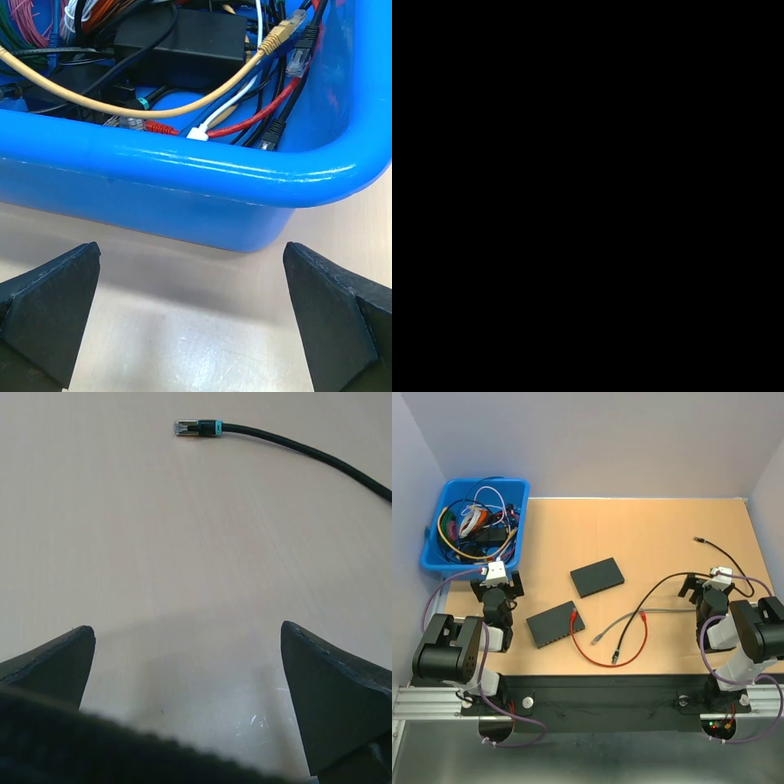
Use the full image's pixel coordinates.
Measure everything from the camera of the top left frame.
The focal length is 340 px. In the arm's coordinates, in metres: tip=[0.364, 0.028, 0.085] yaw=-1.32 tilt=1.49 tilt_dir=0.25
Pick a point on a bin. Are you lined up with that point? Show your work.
Bin: at (185, 182)
Going straight down, the gripper lands at: (191, 249)
Offset right in the image ≈ 0.002 m
Offset up in the image ≈ 0.001 m
Image right, in the arm's axes = (cos(yaw), sin(yaw)) = (cos(-1.32), sin(-1.32)) = (0.248, -0.969)
Image up, in the arm's axes = (-sin(yaw), cos(yaw)) = (0.969, 0.248)
Move = offset right × image right + offset up × image up = 0.002 × (0.248, -0.969) + 0.001 × (0.969, 0.248) = (0.001, -0.002) m
New position = tip + move = (0.364, 0.028) + (0.001, -0.002) = (0.365, 0.026) m
Length of the move = √(0.001² + (-0.002)²) = 0.002 m
Lined up (within 0.02 m)? 0.002 < 0.02, so yes
